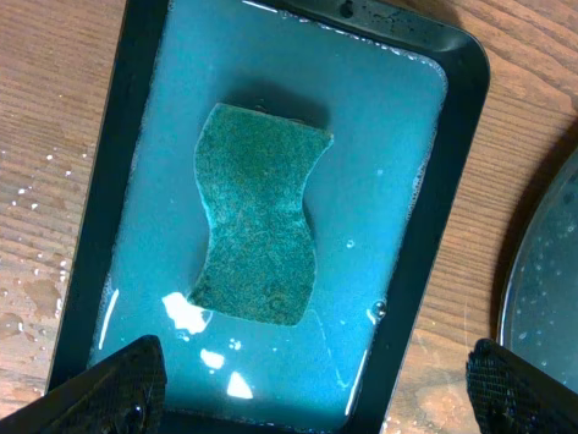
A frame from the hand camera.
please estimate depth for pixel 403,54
Roughly 23.7 cm
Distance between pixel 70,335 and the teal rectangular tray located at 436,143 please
Roughly 24.0 cm
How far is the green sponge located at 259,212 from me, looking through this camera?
Roughly 22.2 cm
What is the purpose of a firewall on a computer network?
A firewall monitors network traffic and blocks connections that its security rules do not allow.
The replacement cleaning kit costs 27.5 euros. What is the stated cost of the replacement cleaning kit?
27.5 euros
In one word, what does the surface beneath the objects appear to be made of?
Wood
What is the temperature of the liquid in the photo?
The photo cannot show that.
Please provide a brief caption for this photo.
A green sponge in a shallow tray
